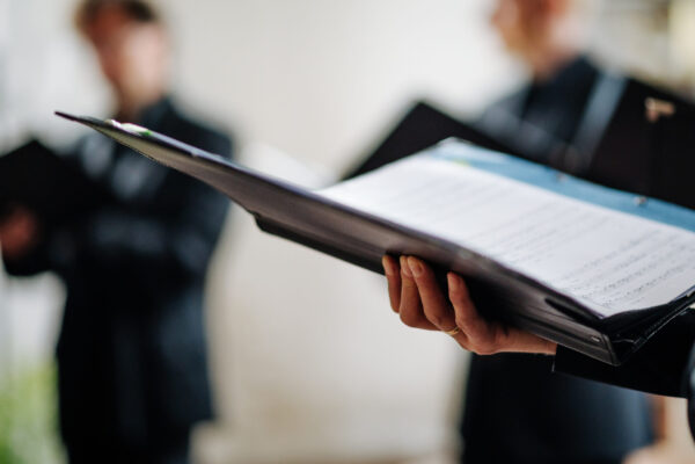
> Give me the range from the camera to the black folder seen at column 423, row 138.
1541 mm
